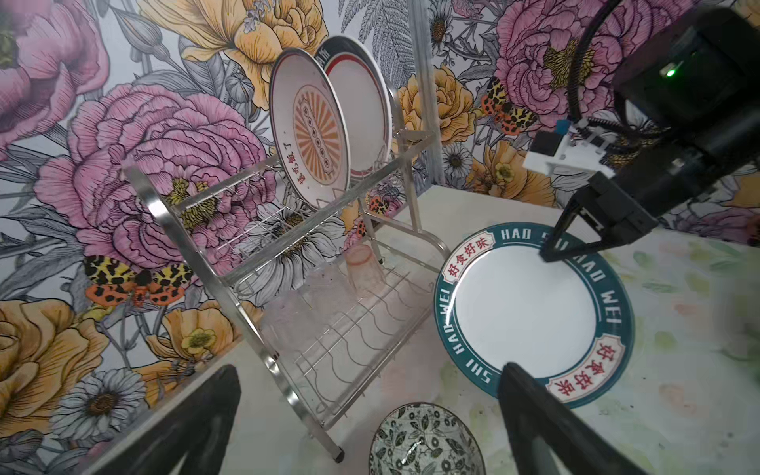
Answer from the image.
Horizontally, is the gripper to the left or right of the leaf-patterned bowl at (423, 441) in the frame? left
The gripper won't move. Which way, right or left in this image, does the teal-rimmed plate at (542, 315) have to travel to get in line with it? left
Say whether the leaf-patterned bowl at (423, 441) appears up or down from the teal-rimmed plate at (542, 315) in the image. down
